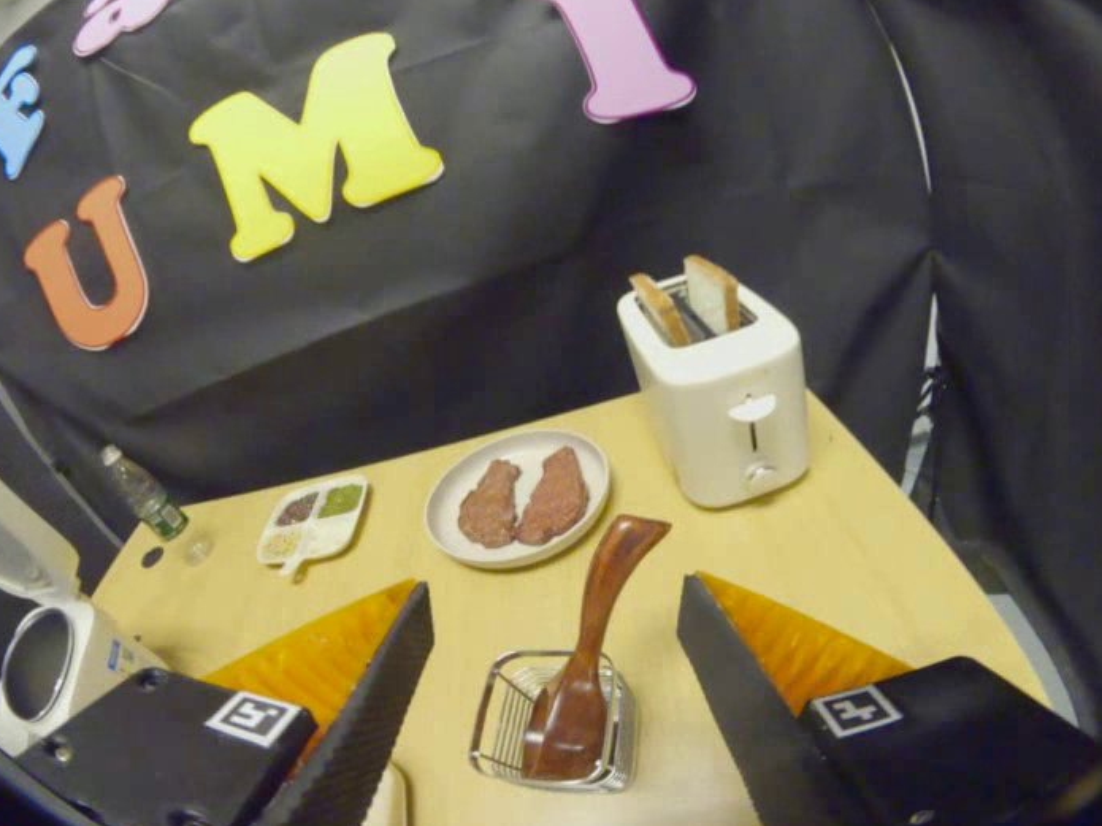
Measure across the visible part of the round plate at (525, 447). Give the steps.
Physical size ≈ 20.3 cm
Edge pixels: (427, 530), (607, 470)
Size in the image = sqrt((607 - 427)^2 + (530 - 470)^2) = 190 px
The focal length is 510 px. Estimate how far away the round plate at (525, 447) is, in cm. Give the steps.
Distance = focal length * physical size / size in the image = 510 * 20.3 / 190 = 54.5 cm
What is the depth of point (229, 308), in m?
0.690
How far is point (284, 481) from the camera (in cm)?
82.8
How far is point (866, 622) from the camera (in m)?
0.274
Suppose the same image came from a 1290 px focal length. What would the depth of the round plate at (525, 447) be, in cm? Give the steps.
Distance = focal length * physical size / size in the image = 1290 * 20.3 / 190 = 137.8 cm
